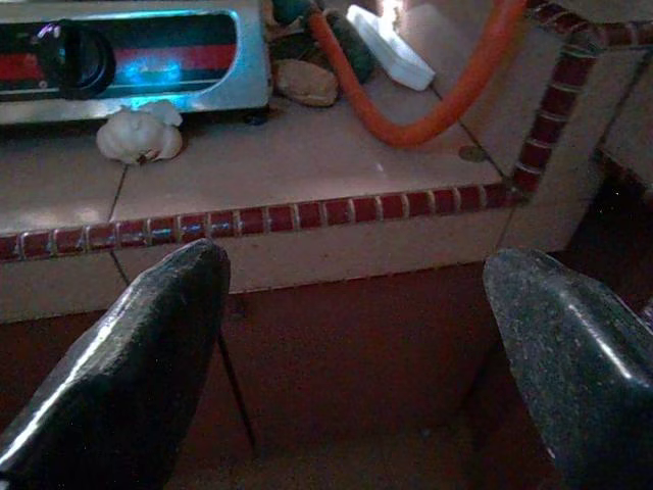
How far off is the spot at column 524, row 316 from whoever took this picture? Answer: Approximately 3.3 inches.
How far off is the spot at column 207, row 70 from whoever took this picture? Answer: Approximately 12.7 inches.
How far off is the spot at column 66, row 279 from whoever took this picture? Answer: Approximately 11.1 inches.
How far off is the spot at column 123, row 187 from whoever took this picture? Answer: Approximately 11.5 inches.
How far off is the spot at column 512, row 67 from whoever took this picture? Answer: Approximately 11.0 inches.
